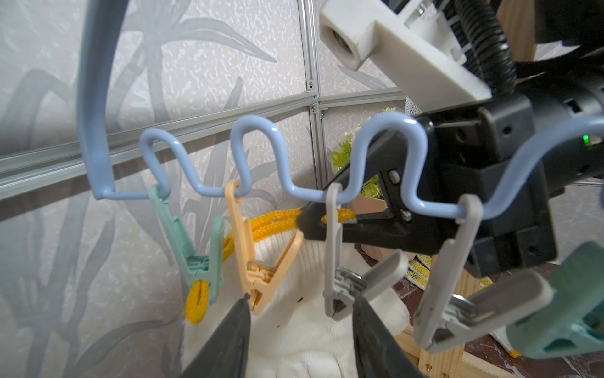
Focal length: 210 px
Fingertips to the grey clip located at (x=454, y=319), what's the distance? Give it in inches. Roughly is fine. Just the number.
3
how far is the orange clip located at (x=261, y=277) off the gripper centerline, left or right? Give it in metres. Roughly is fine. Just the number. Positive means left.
+0.02
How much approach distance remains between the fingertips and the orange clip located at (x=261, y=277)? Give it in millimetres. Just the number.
24
